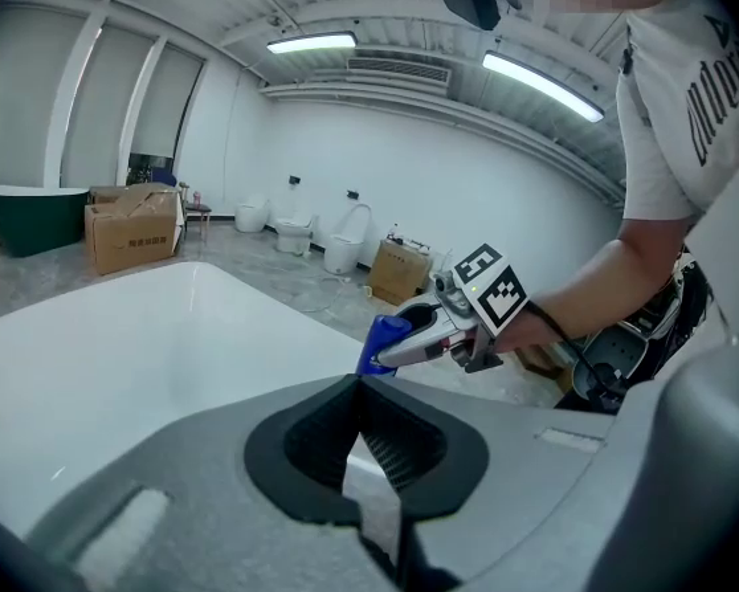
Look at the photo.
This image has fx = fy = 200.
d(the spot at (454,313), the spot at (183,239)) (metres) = 3.00
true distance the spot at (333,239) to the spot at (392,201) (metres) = 1.08
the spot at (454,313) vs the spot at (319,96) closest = spot at (454,313)
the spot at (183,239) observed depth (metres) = 1.86
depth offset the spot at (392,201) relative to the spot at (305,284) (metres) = 0.70
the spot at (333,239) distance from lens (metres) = 2.48
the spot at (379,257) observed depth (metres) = 2.24
